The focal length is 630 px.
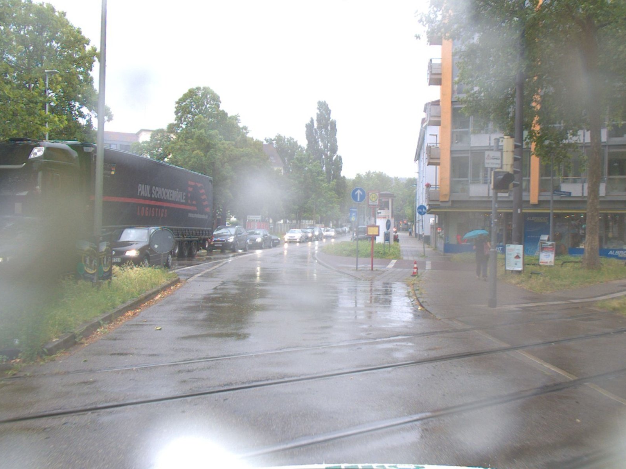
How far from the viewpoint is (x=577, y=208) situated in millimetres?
33263

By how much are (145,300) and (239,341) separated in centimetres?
455

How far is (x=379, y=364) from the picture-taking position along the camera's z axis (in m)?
7.48

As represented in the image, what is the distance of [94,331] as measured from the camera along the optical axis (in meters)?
9.08

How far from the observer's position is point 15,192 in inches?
797

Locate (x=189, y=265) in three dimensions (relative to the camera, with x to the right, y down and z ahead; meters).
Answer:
(-4.56, 1.08, 23.60)

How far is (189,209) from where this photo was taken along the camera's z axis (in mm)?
30806

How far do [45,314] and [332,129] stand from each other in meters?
18.2

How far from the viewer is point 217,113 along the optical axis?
6510 centimetres

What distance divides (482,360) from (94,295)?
684cm

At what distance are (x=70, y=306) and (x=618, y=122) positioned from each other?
25.2 metres

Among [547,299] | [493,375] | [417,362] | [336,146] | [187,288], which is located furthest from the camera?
[336,146]

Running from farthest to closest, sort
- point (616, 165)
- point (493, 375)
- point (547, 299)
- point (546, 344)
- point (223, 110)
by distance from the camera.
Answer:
point (223, 110), point (616, 165), point (547, 299), point (546, 344), point (493, 375)

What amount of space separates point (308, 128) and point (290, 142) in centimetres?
86

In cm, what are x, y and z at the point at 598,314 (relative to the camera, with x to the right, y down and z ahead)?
(567, 152, 1234)

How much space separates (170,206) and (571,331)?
21423 mm

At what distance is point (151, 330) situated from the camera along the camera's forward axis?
961cm

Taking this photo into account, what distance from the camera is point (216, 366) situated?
7.21 meters

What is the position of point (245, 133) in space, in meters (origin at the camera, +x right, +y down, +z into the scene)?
(-8.25, -11.81, 77.58)

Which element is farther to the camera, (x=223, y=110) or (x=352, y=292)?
(x=223, y=110)

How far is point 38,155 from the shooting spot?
61.2 ft

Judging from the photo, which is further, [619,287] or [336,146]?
[336,146]

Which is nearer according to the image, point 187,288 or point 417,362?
point 417,362
